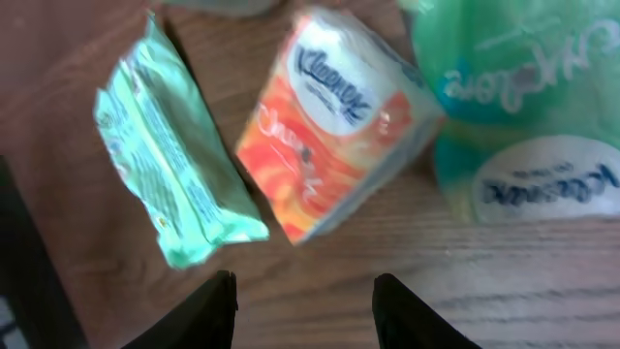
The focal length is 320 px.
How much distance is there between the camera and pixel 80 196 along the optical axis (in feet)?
0.896

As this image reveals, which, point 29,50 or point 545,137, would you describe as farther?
point 29,50

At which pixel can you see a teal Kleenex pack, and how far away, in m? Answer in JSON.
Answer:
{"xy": [524, 107], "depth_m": 0.082}

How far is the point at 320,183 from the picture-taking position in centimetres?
10.8

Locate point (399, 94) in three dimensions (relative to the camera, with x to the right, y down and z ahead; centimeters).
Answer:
(2.5, -2.1, 8.5)

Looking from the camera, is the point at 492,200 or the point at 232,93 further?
the point at 232,93

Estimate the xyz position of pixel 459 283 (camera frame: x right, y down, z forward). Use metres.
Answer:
(0.064, 0.046, 0.131)

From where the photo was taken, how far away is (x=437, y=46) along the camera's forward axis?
8.9 cm

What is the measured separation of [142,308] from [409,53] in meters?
0.285

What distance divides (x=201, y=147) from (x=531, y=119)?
0.137m

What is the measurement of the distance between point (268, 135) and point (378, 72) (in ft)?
0.161

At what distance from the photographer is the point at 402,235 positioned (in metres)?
0.138

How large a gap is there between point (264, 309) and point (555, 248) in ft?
0.499

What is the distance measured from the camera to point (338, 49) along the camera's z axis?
0.287ft

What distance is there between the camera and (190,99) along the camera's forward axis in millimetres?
167

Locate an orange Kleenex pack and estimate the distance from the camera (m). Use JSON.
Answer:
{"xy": [329, 126], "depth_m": 0.097}

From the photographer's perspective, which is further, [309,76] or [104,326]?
[104,326]

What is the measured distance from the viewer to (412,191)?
131 millimetres

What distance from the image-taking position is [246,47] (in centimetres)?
15.2
